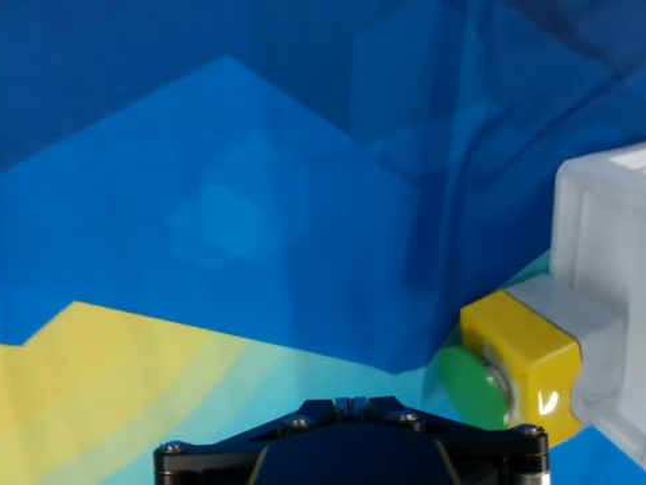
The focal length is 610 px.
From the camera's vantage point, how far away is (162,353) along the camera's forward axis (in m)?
0.32

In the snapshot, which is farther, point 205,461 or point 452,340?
point 452,340

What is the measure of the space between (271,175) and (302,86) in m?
0.05

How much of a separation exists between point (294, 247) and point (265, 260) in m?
0.02

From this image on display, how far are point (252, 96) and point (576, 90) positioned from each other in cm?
19.6

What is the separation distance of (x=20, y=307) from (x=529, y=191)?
284 mm

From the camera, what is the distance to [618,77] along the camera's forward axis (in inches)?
14.22

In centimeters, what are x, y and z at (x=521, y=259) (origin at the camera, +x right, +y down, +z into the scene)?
(12.9, 1.1, 38.9)

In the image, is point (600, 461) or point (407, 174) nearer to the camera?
point (407, 174)

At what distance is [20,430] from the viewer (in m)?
0.31

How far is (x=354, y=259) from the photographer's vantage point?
0.34 metres

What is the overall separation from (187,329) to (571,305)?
22.6cm

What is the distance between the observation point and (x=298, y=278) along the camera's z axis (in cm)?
33.3

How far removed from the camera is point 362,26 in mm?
292

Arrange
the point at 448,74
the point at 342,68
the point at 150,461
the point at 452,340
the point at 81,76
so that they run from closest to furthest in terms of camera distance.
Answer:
1. the point at 81,76
2. the point at 342,68
3. the point at 448,74
4. the point at 150,461
5. the point at 452,340

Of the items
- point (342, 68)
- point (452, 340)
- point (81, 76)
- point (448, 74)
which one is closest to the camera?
point (81, 76)

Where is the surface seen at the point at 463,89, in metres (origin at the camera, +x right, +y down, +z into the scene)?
(0.076, -0.082, 0.326)

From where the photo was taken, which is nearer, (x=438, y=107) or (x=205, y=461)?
(x=205, y=461)

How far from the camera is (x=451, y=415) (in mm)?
413

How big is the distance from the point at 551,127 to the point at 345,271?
0.15 metres

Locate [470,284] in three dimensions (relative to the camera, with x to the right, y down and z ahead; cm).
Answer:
(9.4, 2.7, 38.1)

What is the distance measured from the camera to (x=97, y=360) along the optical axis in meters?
0.31

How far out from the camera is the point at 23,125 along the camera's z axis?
0.26 metres
